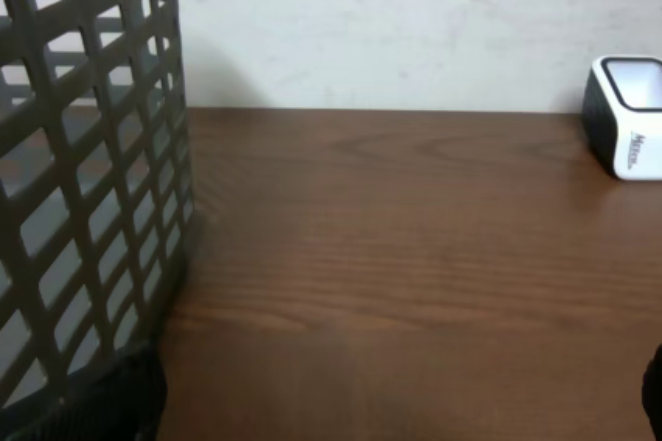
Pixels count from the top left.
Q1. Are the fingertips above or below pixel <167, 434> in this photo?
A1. Above

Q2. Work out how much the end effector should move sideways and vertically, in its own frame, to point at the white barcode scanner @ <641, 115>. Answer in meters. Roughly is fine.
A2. Right by 0.22 meters and down by 0.07 meters

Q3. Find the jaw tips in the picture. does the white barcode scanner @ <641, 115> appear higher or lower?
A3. Higher

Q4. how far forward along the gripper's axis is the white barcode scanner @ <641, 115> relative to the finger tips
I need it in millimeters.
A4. 377 millimeters

